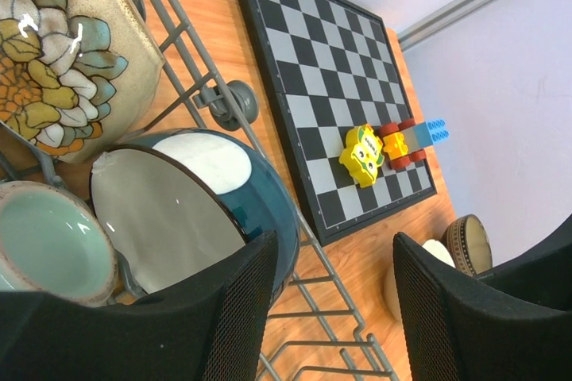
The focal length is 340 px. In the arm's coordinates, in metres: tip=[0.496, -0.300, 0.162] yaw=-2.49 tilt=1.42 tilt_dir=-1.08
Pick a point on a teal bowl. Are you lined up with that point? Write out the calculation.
Teal bowl: at (265, 208)
Going straight down, the gripper lands at: (289, 249)
Gap right in the image ≈ -0.022 m
Gap up in the image ≈ 0.011 m
Image right, in the arm's axes = (cos(yaw), sin(yaw)) = (cos(-2.49), sin(-2.49)) = (-0.795, -0.606)
Image up, in the arm's axes = (-sin(yaw), cos(yaw)) = (0.606, -0.795)
Move = gap right × image right + gap up × image up = -0.022 × (-0.795, -0.606) + 0.011 × (0.606, -0.795) = (0.024, 0.005) m
New position = tip + move = (0.496, -0.300) + (0.024, 0.005) = (0.520, -0.295) m
Distance to move = √(0.024² + 0.005²) = 0.025 m
Lined up (within 0.02 m)? 0.025 ≥ 0.02, so no
